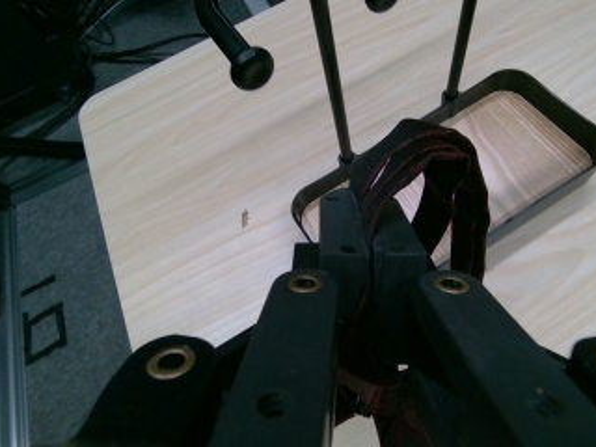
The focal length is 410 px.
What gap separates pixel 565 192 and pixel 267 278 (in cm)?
20.9

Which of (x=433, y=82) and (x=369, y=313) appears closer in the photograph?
(x=369, y=313)

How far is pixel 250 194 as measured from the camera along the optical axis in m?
0.327

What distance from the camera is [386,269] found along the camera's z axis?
0.273ft

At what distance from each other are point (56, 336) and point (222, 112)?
0.924 metres

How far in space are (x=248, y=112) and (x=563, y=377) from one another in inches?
13.63

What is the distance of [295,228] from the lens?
305mm

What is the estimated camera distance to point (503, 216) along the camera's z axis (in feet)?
0.848

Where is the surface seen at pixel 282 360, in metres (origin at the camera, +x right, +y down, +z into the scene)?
(-0.002, 0.020, 0.058)

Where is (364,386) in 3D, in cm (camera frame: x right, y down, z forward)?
(1.5, 3.6, 8.8)

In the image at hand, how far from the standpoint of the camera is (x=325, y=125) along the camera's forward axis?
340 millimetres

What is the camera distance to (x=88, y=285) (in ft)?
3.525

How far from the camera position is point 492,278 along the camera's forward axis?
0.253 m

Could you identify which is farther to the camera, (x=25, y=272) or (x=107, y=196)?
(x=25, y=272)

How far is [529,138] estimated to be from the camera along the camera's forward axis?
27.8cm

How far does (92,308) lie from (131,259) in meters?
0.831

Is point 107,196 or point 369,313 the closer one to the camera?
point 369,313
